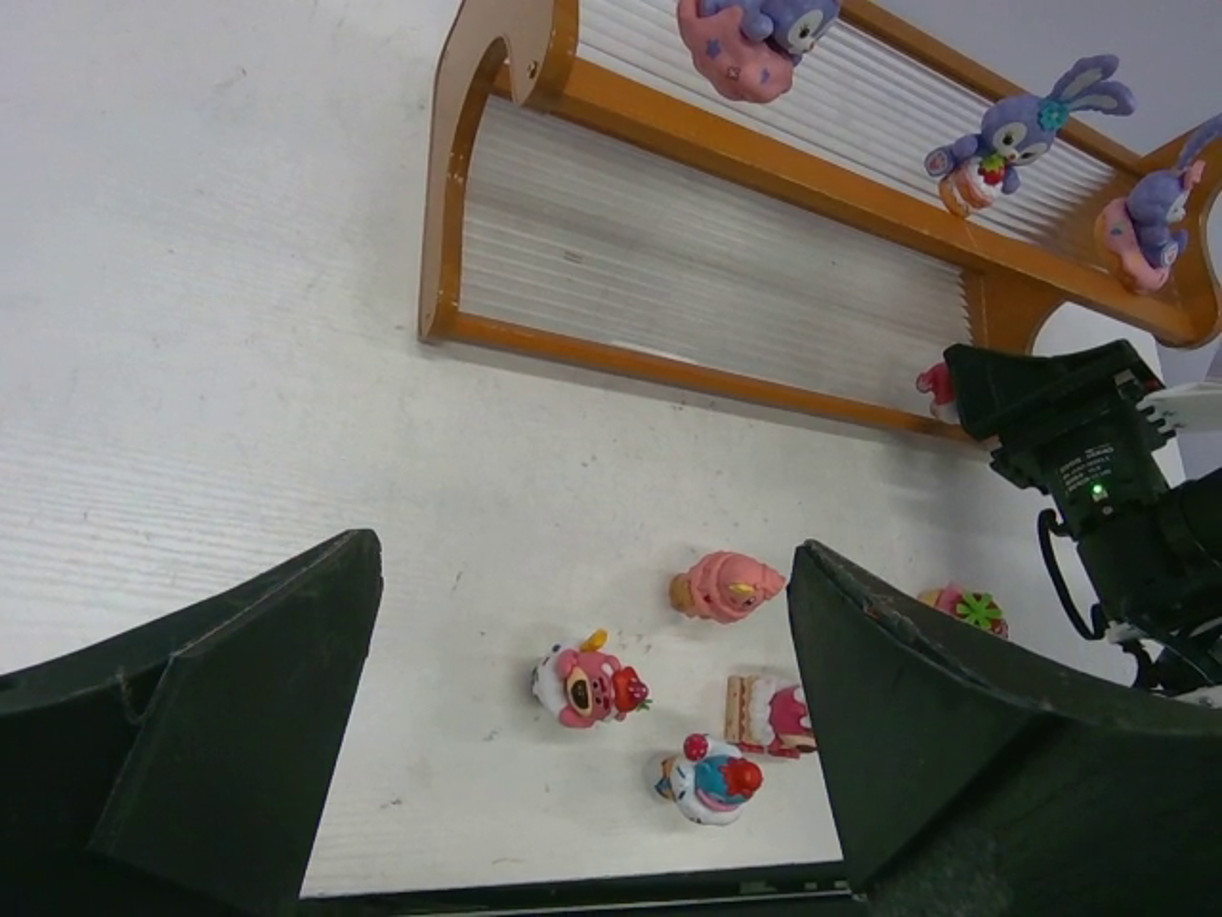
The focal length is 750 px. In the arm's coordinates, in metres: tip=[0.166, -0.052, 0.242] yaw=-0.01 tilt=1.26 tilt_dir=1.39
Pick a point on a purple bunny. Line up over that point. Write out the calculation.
Purple bunny: at (1020, 125)
Going straight down, the gripper lands at: (356, 645)
Gap right in the picture: about 0.249 m
Gap up in the picture: about 0.248 m
Picture right, in the arm's axes = (cos(yaw), sin(yaw)) = (cos(-0.01), sin(-0.01)) = (1.000, -0.010)
Picture up, in the arm's axes = (-sin(yaw), cos(yaw)) = (0.010, 1.000)
Move = gap right * picture right + gap up * picture up = 0.249 * (1.000, -0.010) + 0.248 * (0.010, 1.000) = (0.251, 0.246) m
Goal = tip + move = (0.166, -0.052) + (0.251, 0.246) = (0.417, 0.194) m
Distance to move = sqrt(0.251^2 + 0.246^2) = 0.351 m
Lined up already (within 0.02 m)? 0.351 >= 0.02, so no
